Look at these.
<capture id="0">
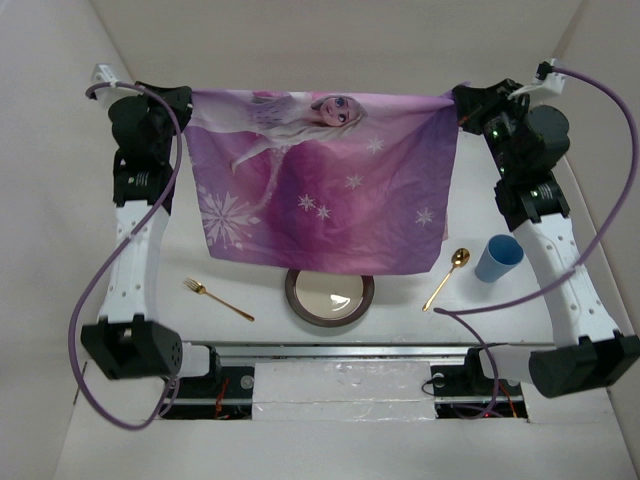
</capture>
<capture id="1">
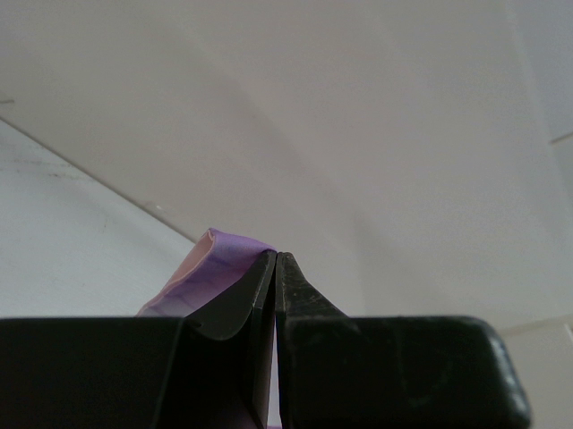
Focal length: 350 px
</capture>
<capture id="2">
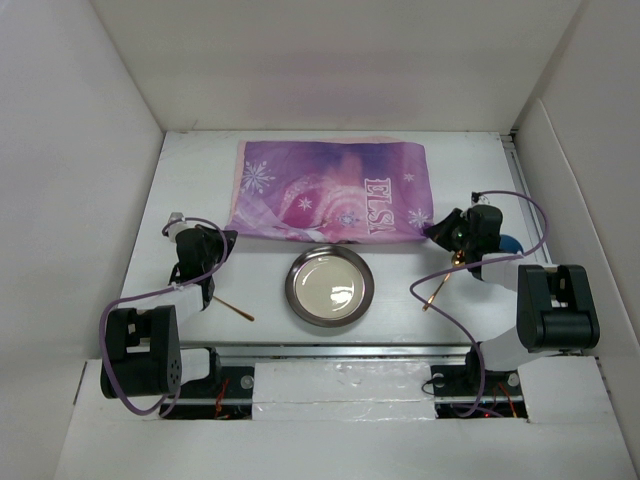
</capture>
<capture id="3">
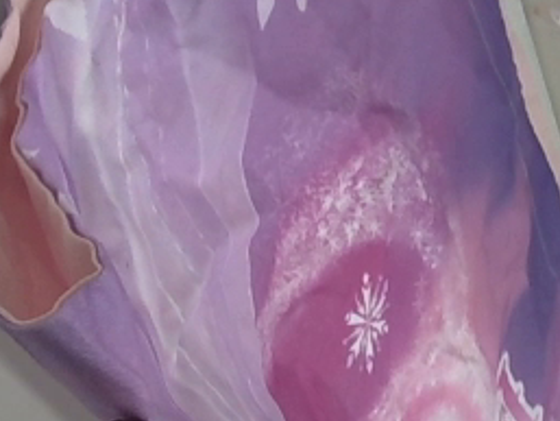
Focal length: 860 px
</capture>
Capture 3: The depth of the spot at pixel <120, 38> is 23.7 centimeters.
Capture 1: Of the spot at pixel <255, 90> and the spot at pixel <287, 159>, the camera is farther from the spot at pixel <287, 159>.
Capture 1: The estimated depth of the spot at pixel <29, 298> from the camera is 41.1 centimeters.
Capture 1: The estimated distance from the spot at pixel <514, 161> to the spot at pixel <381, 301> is 41.0 centimeters.
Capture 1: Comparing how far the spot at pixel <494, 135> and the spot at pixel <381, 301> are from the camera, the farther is the spot at pixel <381, 301>.
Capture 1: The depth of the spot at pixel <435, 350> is 3.2 centimeters.
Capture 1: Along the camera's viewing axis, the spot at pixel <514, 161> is 46.4 centimeters out.
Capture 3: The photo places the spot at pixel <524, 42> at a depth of 58.9 centimeters.
